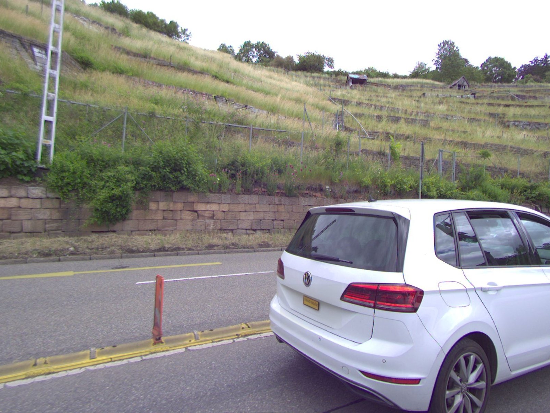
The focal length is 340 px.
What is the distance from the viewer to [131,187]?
998cm

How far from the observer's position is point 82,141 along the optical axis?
31.7ft

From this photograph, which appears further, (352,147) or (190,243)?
(352,147)

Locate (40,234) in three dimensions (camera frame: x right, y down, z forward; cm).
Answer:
(-608, 69, 870)

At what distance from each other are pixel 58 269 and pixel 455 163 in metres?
19.7

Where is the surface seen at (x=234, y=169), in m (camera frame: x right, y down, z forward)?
(-1.48, -1.27, 12.26)

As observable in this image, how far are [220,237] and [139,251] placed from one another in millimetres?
2605

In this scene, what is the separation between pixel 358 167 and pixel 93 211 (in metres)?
10.9

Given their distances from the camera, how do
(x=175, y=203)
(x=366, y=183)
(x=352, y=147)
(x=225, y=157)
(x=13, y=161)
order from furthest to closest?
1. (x=352, y=147)
2. (x=366, y=183)
3. (x=225, y=157)
4. (x=175, y=203)
5. (x=13, y=161)

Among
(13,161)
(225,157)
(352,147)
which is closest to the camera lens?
(13,161)

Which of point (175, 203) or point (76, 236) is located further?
point (175, 203)

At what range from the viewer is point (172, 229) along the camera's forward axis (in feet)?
34.6

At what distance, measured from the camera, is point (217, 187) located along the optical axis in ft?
37.9

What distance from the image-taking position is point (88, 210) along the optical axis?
933cm

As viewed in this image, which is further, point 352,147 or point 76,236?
point 352,147

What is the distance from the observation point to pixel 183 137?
39.8 feet

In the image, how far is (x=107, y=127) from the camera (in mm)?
13366

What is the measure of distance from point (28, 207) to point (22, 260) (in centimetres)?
147

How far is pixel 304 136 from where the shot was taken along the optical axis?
19.1 meters

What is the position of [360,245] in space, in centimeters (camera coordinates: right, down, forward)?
(49, 22, 196)

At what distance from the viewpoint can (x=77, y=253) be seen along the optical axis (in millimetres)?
8526

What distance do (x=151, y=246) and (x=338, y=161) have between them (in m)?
9.54

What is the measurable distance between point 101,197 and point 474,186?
17.9 metres
